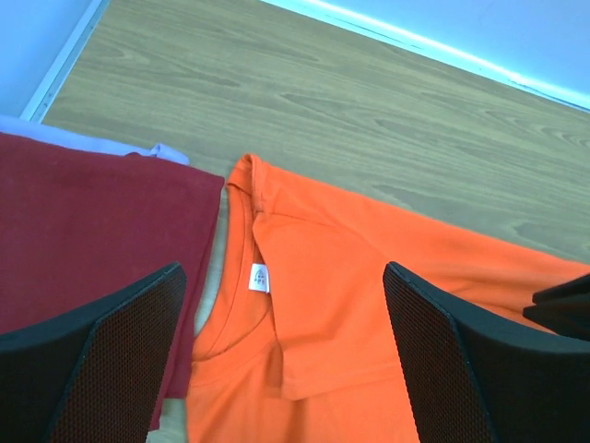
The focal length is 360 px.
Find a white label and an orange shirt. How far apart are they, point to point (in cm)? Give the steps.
White label: at (259, 274), depth: about 35.0 cm
Orange shirt: at (296, 364), depth: about 32.3 cm
Gap in the image plane: about 8.5 cm
Depth gap = 35.0 - 32.3 = 2.7 cm
Straight-line distance = sqrt(gap in the image plane^2 + depth gap^2) = sqrt(8.5^2 + 2.7^2) = 8.9 cm
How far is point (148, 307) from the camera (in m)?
0.113
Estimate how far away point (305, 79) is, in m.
0.456
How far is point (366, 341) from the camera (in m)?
0.357
